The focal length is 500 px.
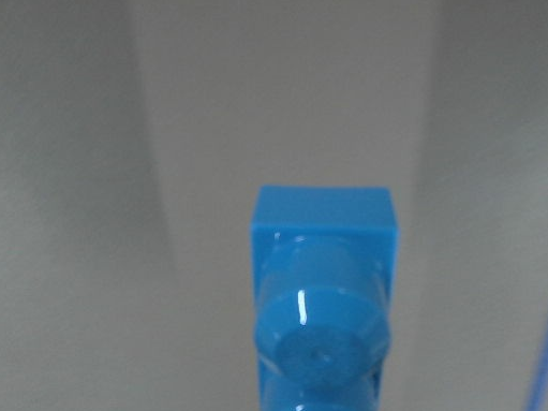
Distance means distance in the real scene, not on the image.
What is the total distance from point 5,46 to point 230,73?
8.8cm

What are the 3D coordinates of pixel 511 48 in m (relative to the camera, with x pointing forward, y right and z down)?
(0.201, 0.097, -0.064)

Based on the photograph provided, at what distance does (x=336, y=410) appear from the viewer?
4.18 inches

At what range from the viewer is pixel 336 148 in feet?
0.712

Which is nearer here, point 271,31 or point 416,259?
point 271,31

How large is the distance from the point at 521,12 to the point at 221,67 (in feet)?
0.400

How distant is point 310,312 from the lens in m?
0.094

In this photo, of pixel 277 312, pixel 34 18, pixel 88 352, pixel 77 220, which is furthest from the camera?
pixel 88 352

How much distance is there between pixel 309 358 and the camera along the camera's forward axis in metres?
0.096

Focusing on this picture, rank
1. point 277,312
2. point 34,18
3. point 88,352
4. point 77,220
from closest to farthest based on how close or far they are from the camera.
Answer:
point 277,312
point 34,18
point 77,220
point 88,352

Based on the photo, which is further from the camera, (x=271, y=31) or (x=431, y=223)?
(x=431, y=223)

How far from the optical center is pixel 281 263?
0.348 ft

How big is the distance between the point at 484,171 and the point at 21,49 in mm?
200

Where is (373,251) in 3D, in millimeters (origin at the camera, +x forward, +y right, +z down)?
(110, 22, 10)

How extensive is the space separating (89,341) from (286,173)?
0.136 m

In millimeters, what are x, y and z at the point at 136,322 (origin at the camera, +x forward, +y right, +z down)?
(255, -69, 59)

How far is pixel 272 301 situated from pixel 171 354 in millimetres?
186

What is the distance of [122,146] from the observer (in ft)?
0.702

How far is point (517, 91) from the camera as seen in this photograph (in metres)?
0.208

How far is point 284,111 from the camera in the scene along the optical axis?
0.209 m

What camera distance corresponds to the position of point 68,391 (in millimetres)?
273

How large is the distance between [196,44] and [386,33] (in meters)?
0.075

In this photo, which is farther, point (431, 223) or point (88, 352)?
point (88, 352)
